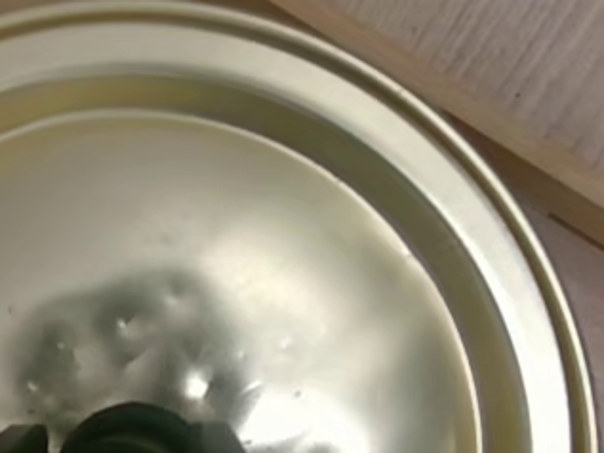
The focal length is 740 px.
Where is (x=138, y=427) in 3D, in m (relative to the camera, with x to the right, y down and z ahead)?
(-0.027, 0.033, 0.118)

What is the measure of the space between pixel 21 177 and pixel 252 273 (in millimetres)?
47

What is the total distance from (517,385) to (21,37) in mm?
110

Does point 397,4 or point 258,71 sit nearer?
point 258,71

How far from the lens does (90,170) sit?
13.7 cm

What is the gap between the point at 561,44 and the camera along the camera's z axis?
21.9 cm

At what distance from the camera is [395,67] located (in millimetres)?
194

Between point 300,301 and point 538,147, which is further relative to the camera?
point 538,147

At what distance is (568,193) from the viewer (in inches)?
8.05

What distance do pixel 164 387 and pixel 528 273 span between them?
0.07 m

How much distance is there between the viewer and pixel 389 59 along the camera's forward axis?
0.19 meters

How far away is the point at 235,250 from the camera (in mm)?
141

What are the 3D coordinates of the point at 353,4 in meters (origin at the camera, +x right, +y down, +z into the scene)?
(0.013, -0.060, 0.209)

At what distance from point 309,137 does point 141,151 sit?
0.03 meters

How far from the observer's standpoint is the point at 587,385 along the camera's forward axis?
0.459 feet

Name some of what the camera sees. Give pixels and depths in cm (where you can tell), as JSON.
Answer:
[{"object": "wooden tray", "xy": [423, 80]}, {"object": "lid", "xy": [159, 252], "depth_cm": 13.8}]

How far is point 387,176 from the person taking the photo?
0.463 ft
